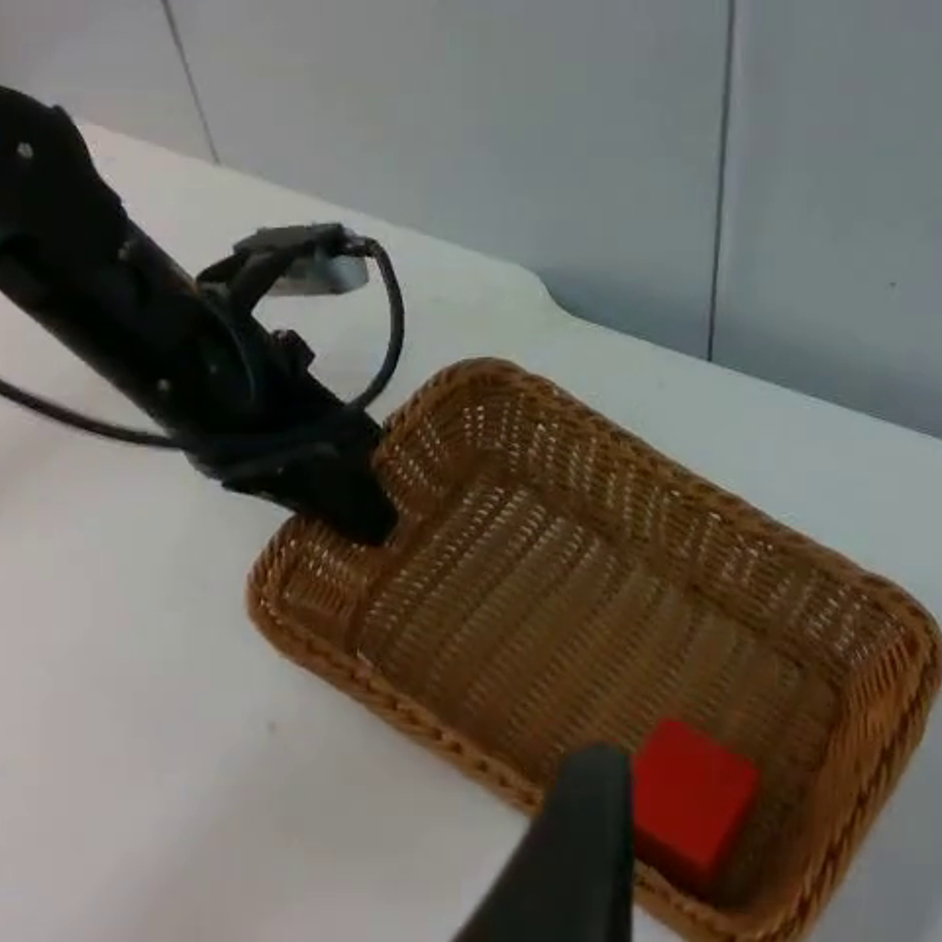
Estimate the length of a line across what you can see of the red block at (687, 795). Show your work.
Actual span ≈ 5.7 cm
Opposite edges: (649, 861), (717, 747)
Span in pixels = √((717 - 649)² + (861 - 747)²) = 133 px
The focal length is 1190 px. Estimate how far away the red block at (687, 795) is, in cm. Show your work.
Distance = focal length × actual span / span in pixels = 1190 × 5.7 / 133 = 51.0 cm
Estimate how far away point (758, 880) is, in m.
0.534
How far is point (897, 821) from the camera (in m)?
0.578
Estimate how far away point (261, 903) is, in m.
0.556
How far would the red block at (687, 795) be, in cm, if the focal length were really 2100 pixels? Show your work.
Distance = focal length × actual span / span in pixels = 2100 × 5.7 / 133 = 90.0 cm
